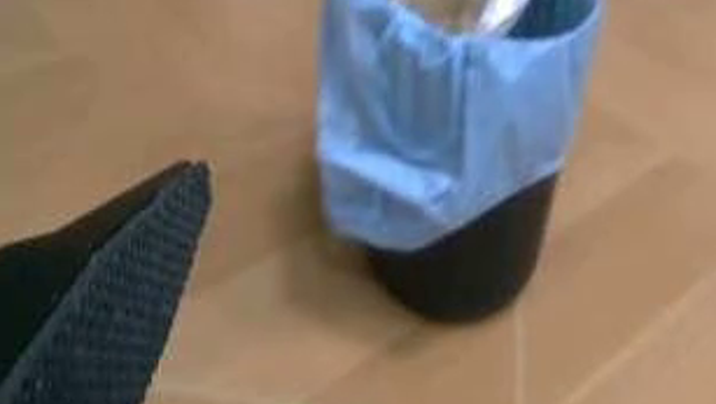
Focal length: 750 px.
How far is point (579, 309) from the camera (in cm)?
79.2
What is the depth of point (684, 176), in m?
0.966
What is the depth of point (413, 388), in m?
0.703
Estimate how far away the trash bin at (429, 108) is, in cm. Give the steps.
Actual span: about 21.9 cm
Edges: (322, 83), (569, 142)
Span in the image = sqrt((569 - 322)^2 + (142 - 83)^2) = 254 px
Distance = focal length * actual span / span in the image = 750 * 21.9 / 254 = 64.7 cm
